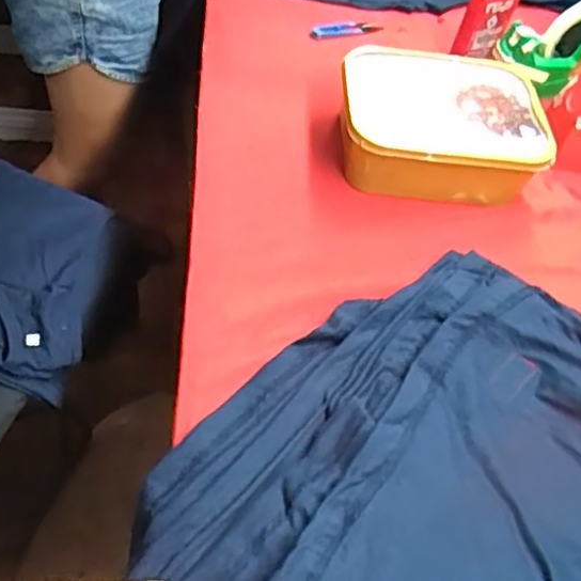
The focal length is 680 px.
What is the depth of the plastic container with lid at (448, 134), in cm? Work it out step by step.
Opposite edges: (340, 119), (557, 144)
True span ~ 22.8 cm
Span in pixels = sqrt((557 - 340)**2 + (144 - 119)**2) = 218 px
Distance from the camera = focal length * true span / span in pixels = 680 * 22.8 / 218 = 71.1 cm
